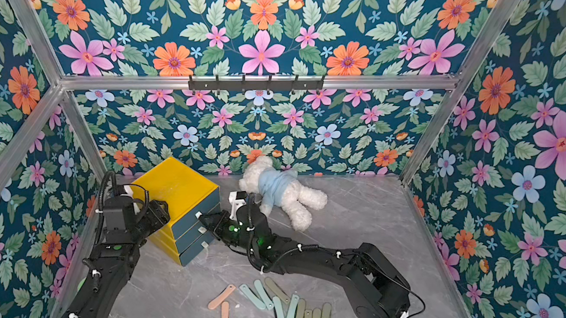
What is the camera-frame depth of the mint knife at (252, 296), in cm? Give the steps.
Edge pixels: (240, 284), (263, 309)
Real size ≈ 9.5 cm
Size in the image = √((263 − 240)² + (309 − 284)²) = 34 px
Focal length ≈ 320 px
Distance = focal length × real size / size in the image = 320 × 9.5 / 34 = 89.4 cm
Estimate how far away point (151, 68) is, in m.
0.924
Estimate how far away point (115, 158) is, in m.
1.201
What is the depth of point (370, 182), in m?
1.214
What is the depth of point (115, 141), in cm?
113.5
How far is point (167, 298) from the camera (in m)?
0.924
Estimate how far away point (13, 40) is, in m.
0.785
